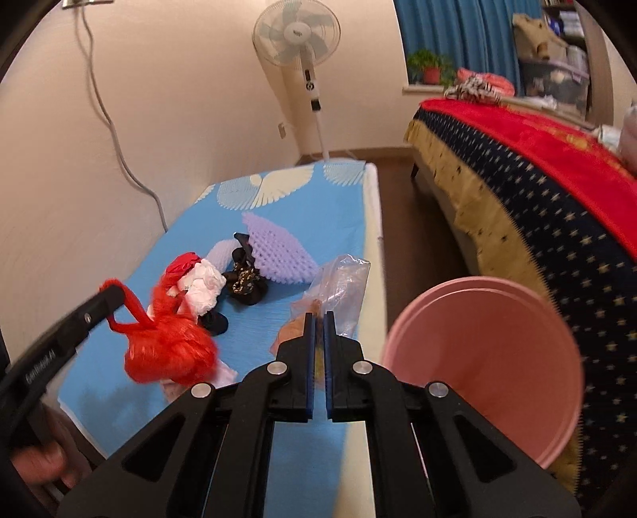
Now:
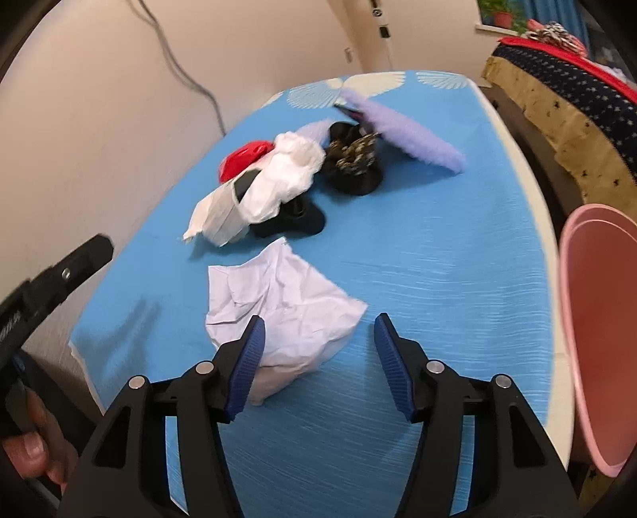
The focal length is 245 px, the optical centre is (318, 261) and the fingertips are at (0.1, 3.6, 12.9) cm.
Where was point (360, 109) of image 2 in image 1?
[250, 242]
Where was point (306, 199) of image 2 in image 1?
[214, 311]
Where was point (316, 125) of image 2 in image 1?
[225, 246]
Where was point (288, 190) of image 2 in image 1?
[202, 308]
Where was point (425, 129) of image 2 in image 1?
[294, 252]
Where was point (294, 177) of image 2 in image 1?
[205, 299]
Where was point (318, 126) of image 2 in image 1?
[226, 248]
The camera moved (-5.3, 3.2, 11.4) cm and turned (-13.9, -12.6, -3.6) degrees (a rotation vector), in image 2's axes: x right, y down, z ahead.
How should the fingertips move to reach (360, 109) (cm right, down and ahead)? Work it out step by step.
In image 1: (250, 242)
Lens distortion: too large to triangulate
Estimated depth ≈ 18.5 cm
Right of the camera ≈ 3.8 cm
Down from the camera ≈ -13.5 cm
Offset = (right, down, depth) − fingertips = (3.8, -13.5, 18.5) − (0.1, 3.6, 12.9) = (3.7, -17.1, 5.6) cm
Is that point where the fingertips would close? no
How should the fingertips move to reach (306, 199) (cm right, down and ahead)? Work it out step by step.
In image 1: (214, 311)
Lens distortion: too large to triangulate
Estimated depth ≈ 17.3 cm
Right of the camera = (x − centre x) × depth / focal length = (306 − 318) × 17.3 / 245 = -0.8 cm
Down from the camera = (y − centre y) × depth / focal length = (199 − 261) × 17.3 / 245 = -4.4 cm
Offset = (right, down, depth) − fingertips = (-0.8, -4.4, 17.3) − (0.1, 3.6, 12.9) = (-0.9, -8.0, 4.4) cm
Is that point where the fingertips would close? no
